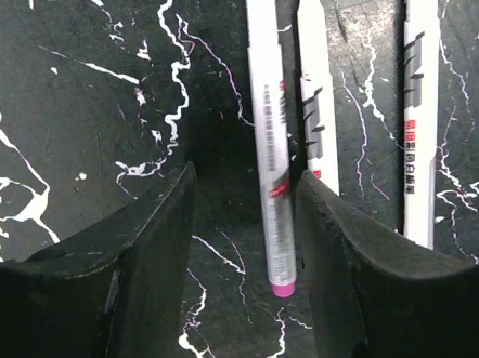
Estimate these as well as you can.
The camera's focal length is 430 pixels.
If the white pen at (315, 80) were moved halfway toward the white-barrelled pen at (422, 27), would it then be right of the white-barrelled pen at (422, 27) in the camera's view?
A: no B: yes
A
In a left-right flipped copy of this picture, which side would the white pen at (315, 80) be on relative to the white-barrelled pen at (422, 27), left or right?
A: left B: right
B
